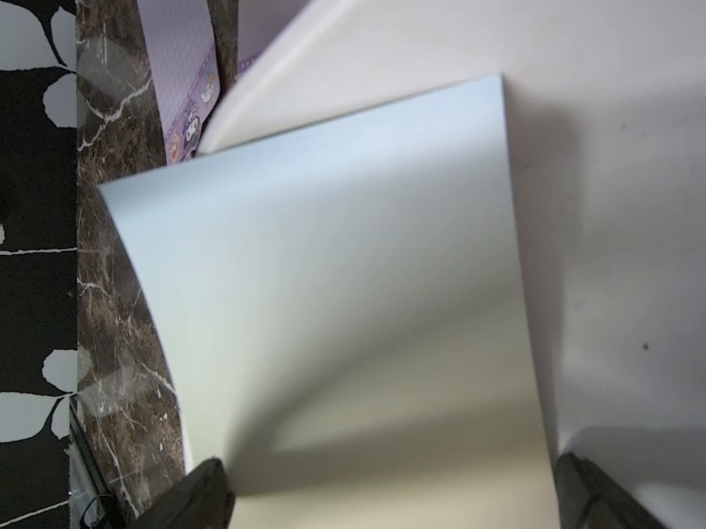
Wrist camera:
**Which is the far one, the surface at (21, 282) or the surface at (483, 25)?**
the surface at (21, 282)

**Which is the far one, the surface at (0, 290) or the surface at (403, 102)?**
the surface at (0, 290)

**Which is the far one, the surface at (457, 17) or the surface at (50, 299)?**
the surface at (50, 299)

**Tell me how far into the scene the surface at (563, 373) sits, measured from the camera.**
9 cm

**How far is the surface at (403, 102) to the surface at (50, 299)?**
67 cm

